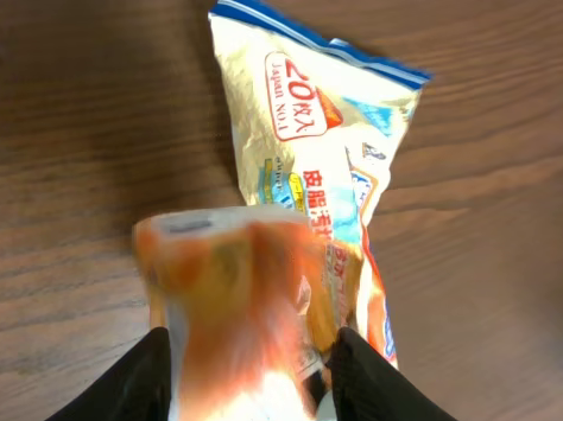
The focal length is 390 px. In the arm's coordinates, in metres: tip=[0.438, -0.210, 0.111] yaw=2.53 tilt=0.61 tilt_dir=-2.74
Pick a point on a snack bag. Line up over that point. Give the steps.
Snack bag: at (323, 99)
Where the gripper would land: (172, 288)
Error right in the image ~ 0.047 m
Error up in the image ~ 0.083 m
Image right, in the arm's axes = (cos(yaw), sin(yaw)) = (cos(2.53), sin(2.53)) = (-0.819, 0.574)
Image up, in the arm's axes = (-sin(yaw), cos(yaw)) = (-0.574, -0.819)
Move = error right * image right + error up * image up = 0.047 * (-0.819, 0.574) + 0.083 * (-0.574, -0.819) = (-0.086, -0.041) m
Target = tip + move = (0.438, -0.210) + (-0.086, -0.041) = (0.352, -0.251) m
Distance to move = sqrt((-0.086)**2 + (-0.041)**2) = 0.095 m
Already lined up (within 0.02 m)? 0.095 >= 0.02, so no
